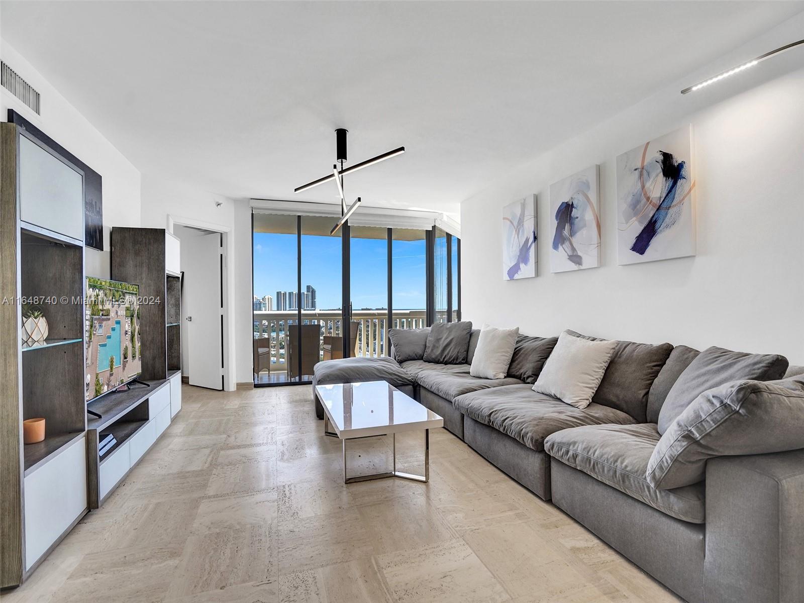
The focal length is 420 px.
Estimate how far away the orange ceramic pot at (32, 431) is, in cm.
199.6
